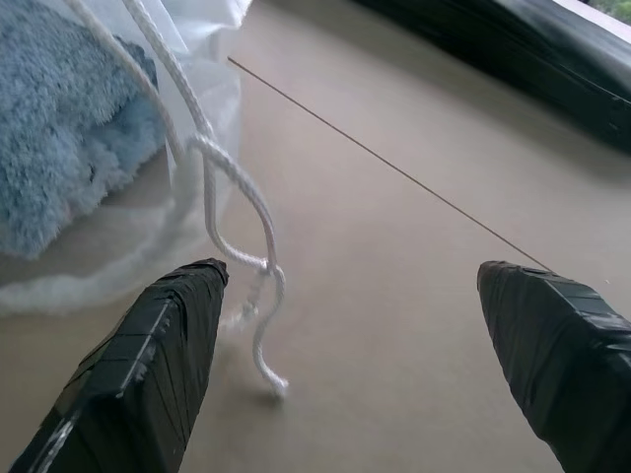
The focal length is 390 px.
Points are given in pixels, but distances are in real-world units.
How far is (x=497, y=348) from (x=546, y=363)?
0.021 m

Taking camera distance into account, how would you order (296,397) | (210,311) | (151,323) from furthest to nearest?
(296,397)
(210,311)
(151,323)

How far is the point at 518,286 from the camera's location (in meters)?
0.082

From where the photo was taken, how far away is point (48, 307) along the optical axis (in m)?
0.118

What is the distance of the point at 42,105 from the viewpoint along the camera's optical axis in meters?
0.112

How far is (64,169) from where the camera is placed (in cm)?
11.9

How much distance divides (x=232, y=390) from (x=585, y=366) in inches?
3.61

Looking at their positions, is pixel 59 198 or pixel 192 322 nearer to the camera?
pixel 192 322

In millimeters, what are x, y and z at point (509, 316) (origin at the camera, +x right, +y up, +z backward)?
(44, -18, -86)

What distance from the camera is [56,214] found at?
12.0cm

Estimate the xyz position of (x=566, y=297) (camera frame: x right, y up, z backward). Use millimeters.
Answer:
(45, -11, -68)

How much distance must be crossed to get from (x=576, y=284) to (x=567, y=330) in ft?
0.034

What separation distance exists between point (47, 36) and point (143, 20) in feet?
0.141

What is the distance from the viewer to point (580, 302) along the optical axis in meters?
0.067

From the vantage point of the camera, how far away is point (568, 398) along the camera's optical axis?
6.6cm

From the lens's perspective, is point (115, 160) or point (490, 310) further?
point (115, 160)

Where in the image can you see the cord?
[222,168]

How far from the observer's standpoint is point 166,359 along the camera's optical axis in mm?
63
